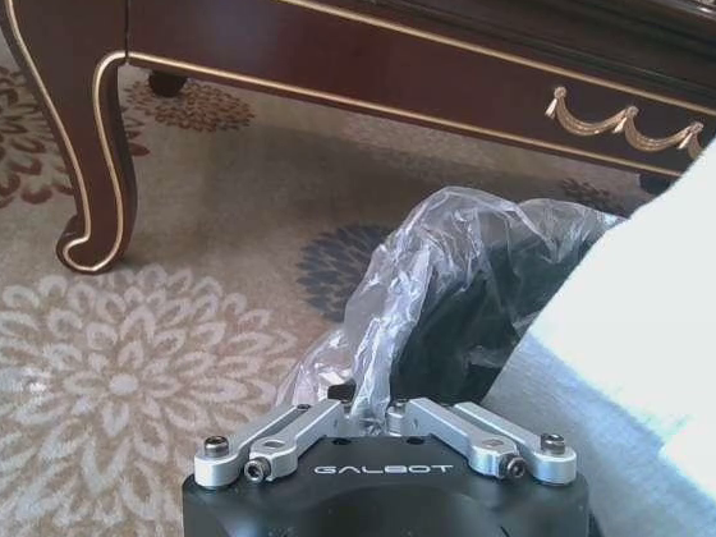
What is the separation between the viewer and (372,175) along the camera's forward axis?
3.917 ft

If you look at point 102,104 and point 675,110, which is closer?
point 102,104

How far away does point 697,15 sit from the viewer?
1.872 feet

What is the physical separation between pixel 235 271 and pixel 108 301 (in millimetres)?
194

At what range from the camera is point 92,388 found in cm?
55.9

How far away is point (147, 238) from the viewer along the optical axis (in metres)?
0.789

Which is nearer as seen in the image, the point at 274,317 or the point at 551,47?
the point at 551,47

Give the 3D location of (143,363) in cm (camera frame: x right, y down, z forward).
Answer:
(-26.3, 11.7, 60.4)

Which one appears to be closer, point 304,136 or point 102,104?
point 102,104

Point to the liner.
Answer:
(440, 271)

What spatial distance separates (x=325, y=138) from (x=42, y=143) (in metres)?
0.638

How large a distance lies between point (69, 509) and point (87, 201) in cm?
36.7

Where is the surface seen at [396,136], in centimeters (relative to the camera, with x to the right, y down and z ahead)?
(11.0, -37.6, 144.4)

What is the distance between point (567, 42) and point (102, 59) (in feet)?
1.710

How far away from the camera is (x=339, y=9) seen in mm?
535

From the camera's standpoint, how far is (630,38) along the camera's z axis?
598 millimetres

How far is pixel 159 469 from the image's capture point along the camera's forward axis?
0.509m

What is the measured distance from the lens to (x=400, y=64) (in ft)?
1.915
